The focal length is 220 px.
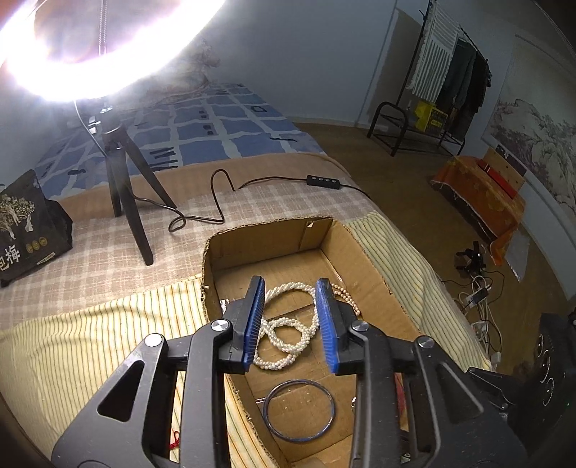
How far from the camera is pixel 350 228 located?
0.359m

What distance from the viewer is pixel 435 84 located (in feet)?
4.279

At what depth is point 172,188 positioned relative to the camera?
14.21 inches

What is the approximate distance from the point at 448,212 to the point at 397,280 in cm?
123.5

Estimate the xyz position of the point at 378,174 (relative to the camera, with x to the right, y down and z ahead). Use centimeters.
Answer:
(57.1, -33.7, 129.5)

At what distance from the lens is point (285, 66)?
4.180 feet

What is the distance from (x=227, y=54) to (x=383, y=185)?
4.190 feet

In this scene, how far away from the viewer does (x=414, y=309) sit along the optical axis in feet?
0.880

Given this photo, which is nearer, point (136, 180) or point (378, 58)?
point (136, 180)

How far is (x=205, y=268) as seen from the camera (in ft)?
0.654

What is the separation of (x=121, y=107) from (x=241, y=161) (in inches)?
28.53

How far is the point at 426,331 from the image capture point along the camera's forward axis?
0.247 metres

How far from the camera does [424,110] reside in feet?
4.966

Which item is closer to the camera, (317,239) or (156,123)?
(317,239)

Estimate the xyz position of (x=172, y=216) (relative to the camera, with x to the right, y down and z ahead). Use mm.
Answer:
(-183, -18, 319)

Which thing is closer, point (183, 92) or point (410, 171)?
point (183, 92)

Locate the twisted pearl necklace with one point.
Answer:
(284, 330)

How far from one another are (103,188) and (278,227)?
0.370 metres
